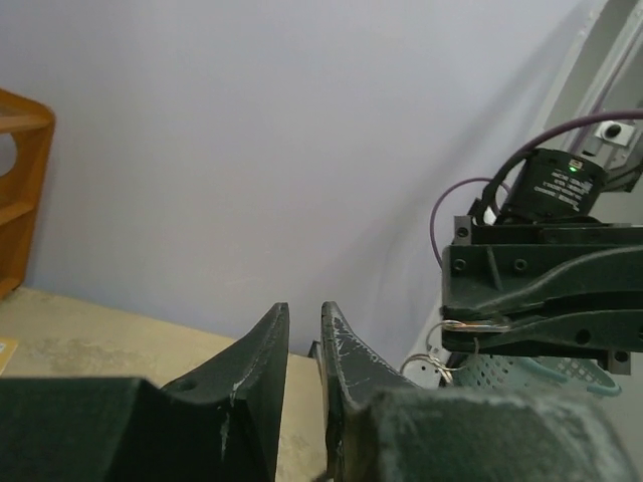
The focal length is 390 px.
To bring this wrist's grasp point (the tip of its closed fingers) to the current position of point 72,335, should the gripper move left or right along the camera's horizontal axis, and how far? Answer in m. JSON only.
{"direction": "left", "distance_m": 0.384}

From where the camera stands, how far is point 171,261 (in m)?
0.731

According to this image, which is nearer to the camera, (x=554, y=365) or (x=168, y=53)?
(x=168, y=53)

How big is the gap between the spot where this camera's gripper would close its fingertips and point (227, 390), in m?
0.080

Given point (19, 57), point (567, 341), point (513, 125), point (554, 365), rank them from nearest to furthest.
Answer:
point (567, 341) → point (19, 57) → point (513, 125) → point (554, 365)

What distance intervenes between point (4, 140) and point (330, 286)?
1.965 feet

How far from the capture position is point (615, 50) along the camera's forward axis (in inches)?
27.00

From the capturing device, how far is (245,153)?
69.8 centimetres

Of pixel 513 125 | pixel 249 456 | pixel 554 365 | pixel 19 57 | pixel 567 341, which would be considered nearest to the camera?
pixel 249 456

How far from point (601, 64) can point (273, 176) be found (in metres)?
0.663

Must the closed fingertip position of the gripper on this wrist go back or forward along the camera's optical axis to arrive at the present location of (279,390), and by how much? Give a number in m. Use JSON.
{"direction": "back", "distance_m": 0.032}

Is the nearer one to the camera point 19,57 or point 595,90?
point 19,57

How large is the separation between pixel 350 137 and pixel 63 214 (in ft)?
1.719

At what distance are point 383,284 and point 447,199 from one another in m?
0.227

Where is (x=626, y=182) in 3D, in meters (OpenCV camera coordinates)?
(0.468, -0.097, 0.603)

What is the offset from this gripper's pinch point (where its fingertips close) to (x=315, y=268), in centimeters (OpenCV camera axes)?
(-1.4, 2.5, 65.5)

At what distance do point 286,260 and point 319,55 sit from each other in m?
0.381

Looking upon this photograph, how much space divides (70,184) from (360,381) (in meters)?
0.736

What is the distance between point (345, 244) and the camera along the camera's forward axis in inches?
31.56

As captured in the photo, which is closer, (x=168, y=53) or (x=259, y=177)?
(x=168, y=53)

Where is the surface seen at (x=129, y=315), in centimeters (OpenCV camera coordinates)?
(-35.4, 12.8, 69.6)

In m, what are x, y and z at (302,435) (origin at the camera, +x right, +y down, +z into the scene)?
(-0.037, 0.295, 0.601)

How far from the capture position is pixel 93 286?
718mm

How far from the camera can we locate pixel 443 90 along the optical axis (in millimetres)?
746

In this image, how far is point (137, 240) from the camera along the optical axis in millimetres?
707

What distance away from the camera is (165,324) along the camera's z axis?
71.2 centimetres

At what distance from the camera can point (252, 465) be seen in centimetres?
7.1
